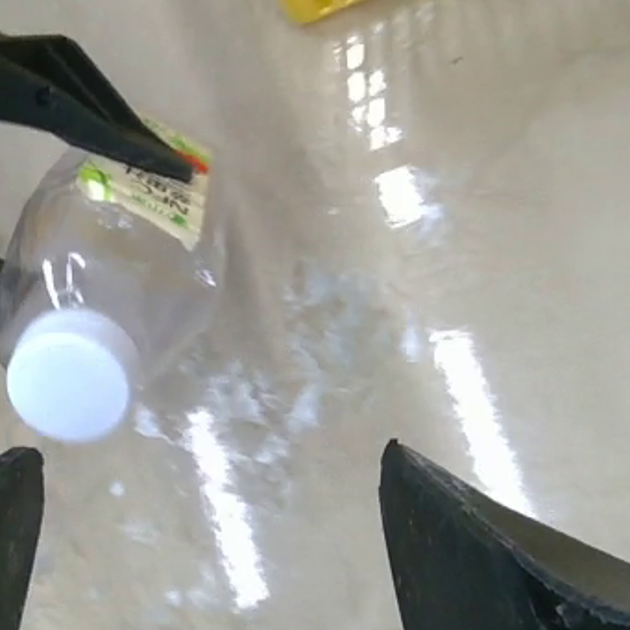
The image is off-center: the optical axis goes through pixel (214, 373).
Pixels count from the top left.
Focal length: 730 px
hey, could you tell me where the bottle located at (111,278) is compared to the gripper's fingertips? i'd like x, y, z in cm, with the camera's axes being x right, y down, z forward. (-3.4, -5.1, 10.1)
